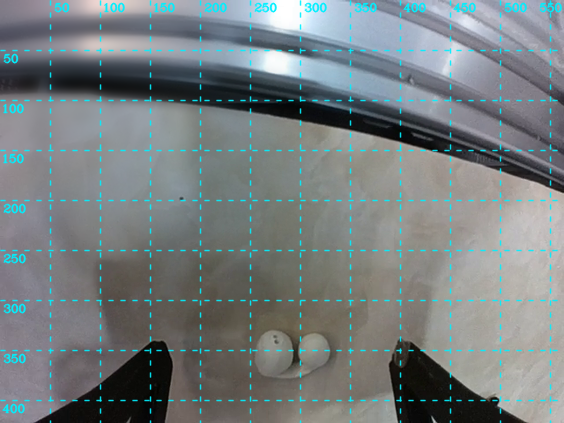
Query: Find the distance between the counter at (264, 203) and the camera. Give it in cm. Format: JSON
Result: {"answer_cm": 10}
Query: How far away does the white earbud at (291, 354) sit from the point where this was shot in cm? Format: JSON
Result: {"answer_cm": 10}
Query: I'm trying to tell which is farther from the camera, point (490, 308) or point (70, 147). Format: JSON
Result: {"answer": "point (490, 308)"}
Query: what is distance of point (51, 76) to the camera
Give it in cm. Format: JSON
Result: {"answer_cm": 9}
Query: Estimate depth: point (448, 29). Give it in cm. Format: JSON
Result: {"answer_cm": 10}
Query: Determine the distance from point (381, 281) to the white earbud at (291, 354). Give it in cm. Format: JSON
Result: {"answer_cm": 4}
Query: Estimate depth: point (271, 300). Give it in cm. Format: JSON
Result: {"answer_cm": 10}
